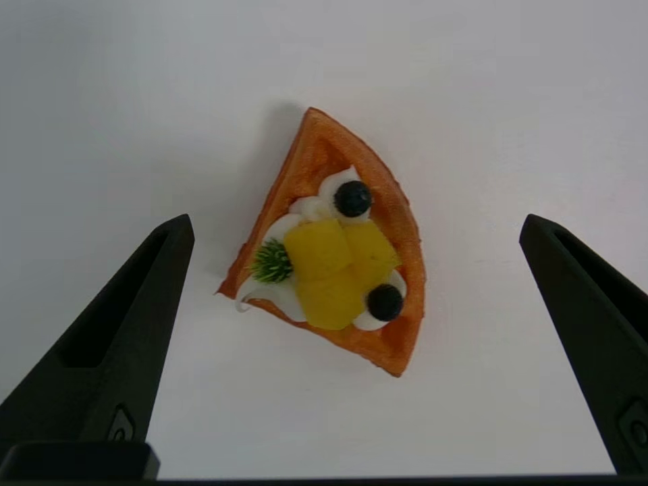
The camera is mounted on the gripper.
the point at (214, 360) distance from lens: 21.7 cm
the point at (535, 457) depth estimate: 22.2 cm
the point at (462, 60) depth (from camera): 18.5 cm
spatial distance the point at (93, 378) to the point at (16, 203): 17.5 cm
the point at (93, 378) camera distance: 7.2 cm
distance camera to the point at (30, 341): 21.8 cm
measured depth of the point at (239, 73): 18.9 cm
